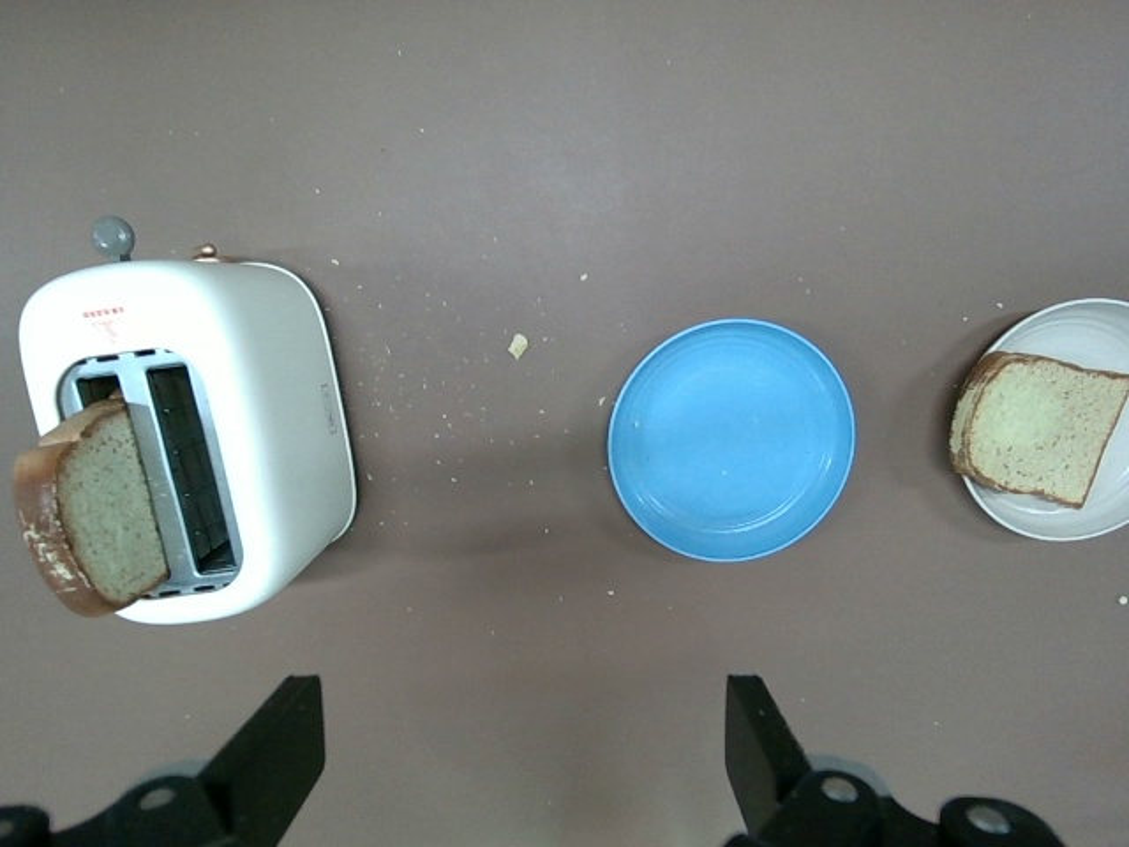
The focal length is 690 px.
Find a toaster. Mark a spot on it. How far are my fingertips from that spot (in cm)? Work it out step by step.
Where the fingertips would meet: at (527, 689), depth: about 16.4 cm
Toaster: at (214, 344), depth: about 39.3 cm
Ahead = object depth - fingertip depth = 39.3 - 16.4 = 22.9 cm
Right of the fingertips: about -19.5 cm
Down from the fingertips: about -11.2 cm
Total distance = sqrt(ahead^2 + right^2 + down^2) = sqrt(22.9^2 + (-19.5)^2 + (-11.2)^2) = 32.1 cm
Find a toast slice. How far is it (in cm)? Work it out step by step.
Position in the image: (80, 486)
Opposite edges: (63, 423), (111, 611)
Apparent span = sqrt((111 - 63)^2 + (611 - 423)^2) = 194 px
Physical span: about 10.4 cm
Distance = focal length * physical span / apparent span = 690 * 10.4 / 194 = 37.0 cm
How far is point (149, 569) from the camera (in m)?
0.400
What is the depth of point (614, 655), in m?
0.605
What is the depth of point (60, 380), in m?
0.393
